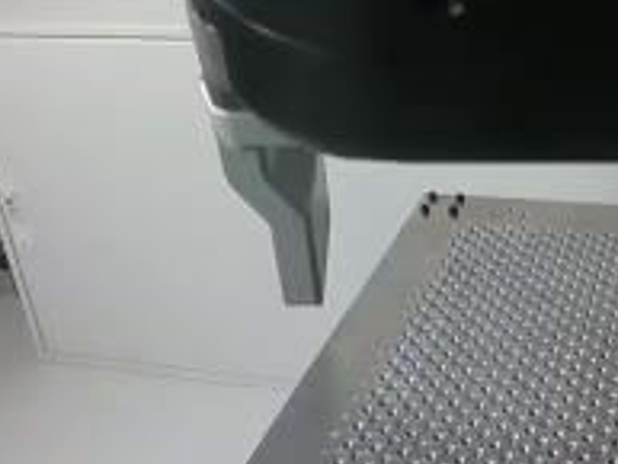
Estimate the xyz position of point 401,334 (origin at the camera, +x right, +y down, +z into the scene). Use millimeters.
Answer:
(75, 84, 788)

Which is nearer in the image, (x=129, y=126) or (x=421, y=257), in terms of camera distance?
(x=421, y=257)

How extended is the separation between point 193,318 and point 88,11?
1.940ft

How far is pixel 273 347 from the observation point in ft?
6.107

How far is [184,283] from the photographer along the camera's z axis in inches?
73.45

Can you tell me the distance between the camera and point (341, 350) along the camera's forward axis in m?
0.781

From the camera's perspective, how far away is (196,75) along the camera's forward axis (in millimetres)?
1629

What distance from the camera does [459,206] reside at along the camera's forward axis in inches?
38.94

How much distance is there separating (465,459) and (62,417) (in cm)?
143.8

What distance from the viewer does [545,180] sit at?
144.4cm

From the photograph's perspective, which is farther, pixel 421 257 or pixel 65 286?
pixel 65 286

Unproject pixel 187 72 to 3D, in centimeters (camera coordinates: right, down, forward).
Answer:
(-19.7, -26.3, 163.3)

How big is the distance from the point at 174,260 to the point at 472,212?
3.188 ft

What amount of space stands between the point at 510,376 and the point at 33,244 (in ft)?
4.678

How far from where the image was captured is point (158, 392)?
6.480ft

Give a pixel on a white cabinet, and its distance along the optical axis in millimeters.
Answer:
(91,209), 1866 millimeters

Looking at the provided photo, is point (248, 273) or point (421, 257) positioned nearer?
point (421, 257)

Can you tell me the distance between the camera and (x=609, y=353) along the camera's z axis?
2.392 ft
